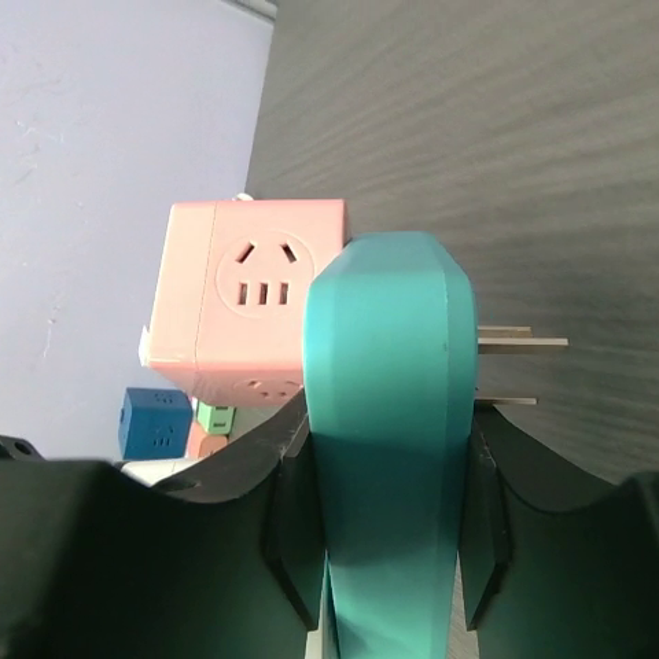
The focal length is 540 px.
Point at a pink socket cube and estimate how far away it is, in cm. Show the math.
Position in the image: (242, 261)
Endpoints: (222, 403), (264, 201)
Apparent size = sqrt((264 - 222)**2 + (403 - 201)**2) = 206 px
True size ~ 6.8 cm
Distance from the camera = focal length * true size / apparent size = 540 * 6.8 / 206 = 17.8 cm
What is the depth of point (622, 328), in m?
0.185
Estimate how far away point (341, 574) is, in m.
0.112
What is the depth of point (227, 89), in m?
0.656
